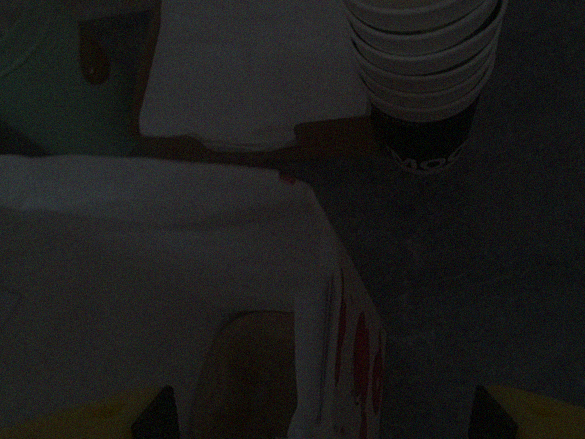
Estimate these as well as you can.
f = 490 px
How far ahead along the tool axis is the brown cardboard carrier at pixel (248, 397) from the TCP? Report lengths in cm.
18.1 cm
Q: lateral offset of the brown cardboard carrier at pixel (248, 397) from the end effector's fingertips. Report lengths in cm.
left by 5.1 cm
